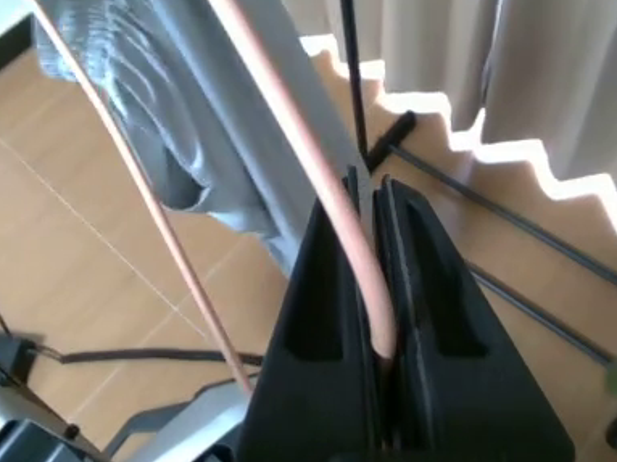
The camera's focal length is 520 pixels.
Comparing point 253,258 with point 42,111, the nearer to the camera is point 253,258.
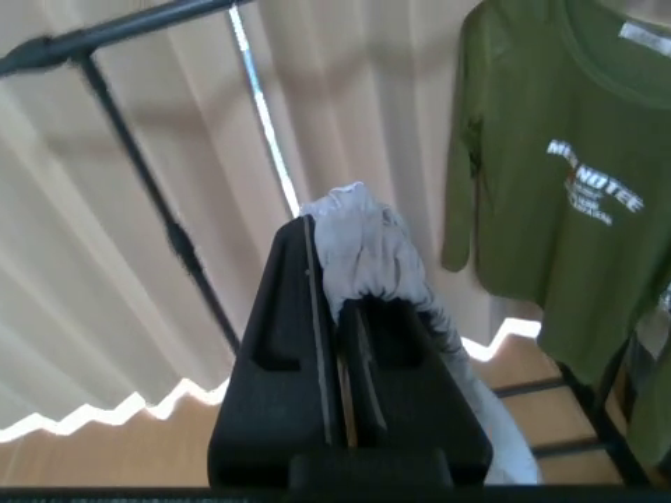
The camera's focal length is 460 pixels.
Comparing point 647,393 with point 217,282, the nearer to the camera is point 647,393.
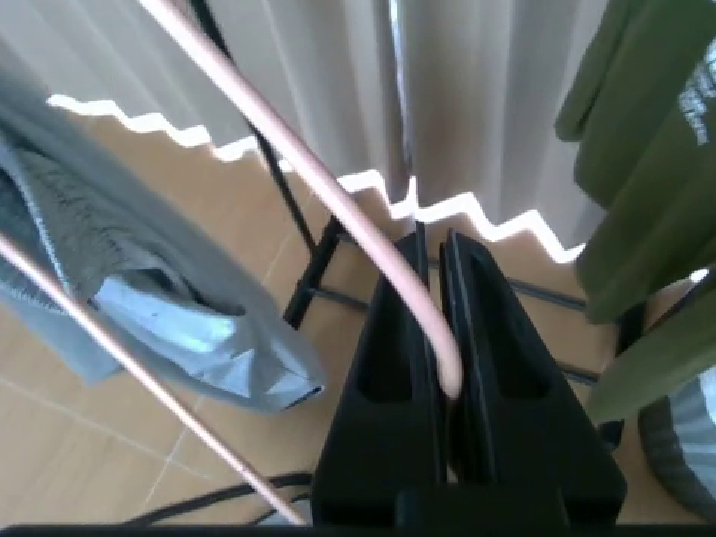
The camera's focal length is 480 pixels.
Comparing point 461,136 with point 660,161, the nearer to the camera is point 660,161.
